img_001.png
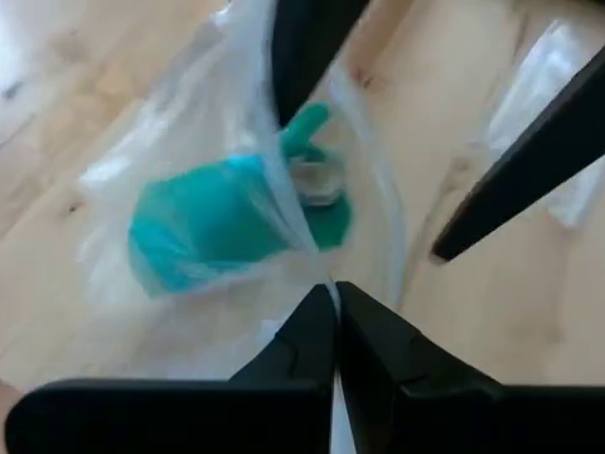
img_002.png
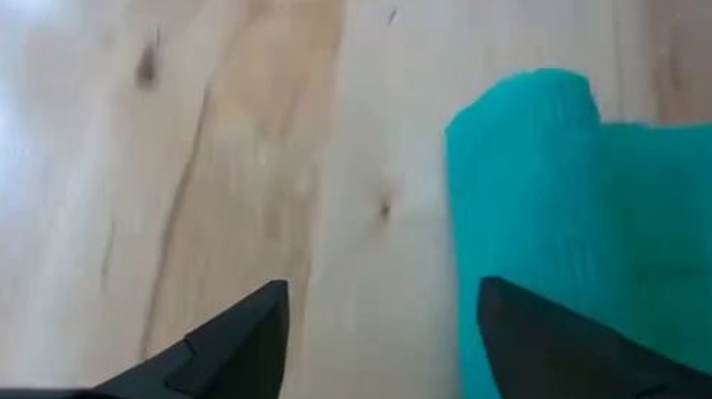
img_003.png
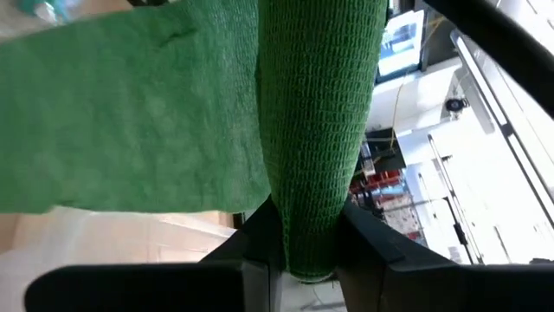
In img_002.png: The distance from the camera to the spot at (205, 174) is 6.3 inches.
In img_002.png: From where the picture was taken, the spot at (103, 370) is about 5.4 inches away.
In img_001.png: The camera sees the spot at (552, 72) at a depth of 13.4 inches.
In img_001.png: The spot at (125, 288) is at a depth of 9.0 inches.
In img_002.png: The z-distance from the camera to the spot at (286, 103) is 6.6 inches.
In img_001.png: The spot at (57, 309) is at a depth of 8.6 inches.
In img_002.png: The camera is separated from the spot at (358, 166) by 6.2 inches.
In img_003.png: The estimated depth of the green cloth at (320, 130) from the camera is 3.0 inches.
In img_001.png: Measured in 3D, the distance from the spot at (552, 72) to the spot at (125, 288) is 14.4 inches.
